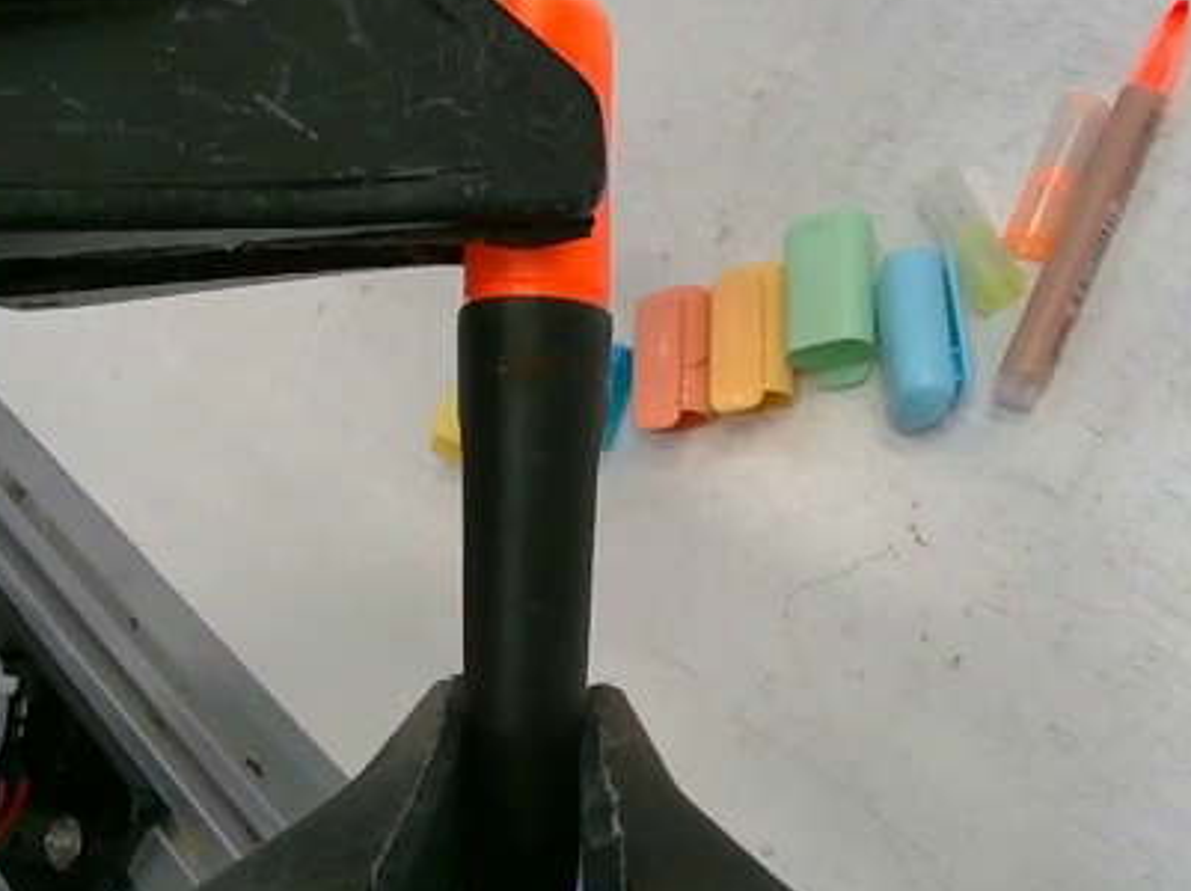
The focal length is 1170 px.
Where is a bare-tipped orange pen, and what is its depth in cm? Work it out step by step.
Position in the image: (1130, 126)
Edges: (1012, 408), (1184, 0)
Span in pixels = √((1184 - 1012)² + (408 - 0)²) = 443 px
True span ≈ 10.7 cm
Depth = focal length · true span / span in pixels = 1170 · 10.7 / 443 = 28.3 cm
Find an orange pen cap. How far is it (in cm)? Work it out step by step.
Position in the image: (675, 319)
Edges: (672, 289), (672, 429)
Span in pixels = 429 - 289 = 140 px
True span ≈ 4.1 cm
Depth = focal length · true span / span in pixels = 1170 · 4.1 / 140 = 34.3 cm
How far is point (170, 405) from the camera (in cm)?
47.0
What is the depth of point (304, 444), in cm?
42.0
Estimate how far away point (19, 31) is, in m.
0.098
